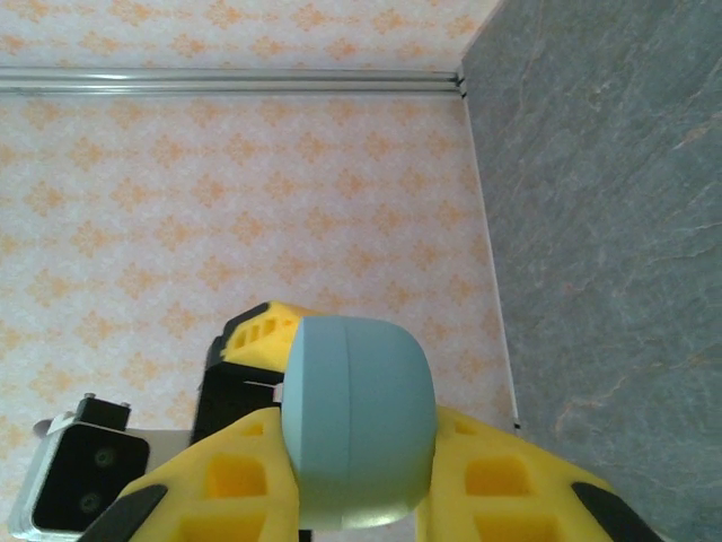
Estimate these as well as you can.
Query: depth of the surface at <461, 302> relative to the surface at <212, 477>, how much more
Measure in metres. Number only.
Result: 0.757
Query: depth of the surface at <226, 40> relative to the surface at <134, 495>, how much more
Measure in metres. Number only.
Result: 0.626
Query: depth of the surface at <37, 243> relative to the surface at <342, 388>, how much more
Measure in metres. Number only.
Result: 0.603
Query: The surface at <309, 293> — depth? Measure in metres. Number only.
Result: 0.766
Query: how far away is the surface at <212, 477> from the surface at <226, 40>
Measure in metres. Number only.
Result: 0.755
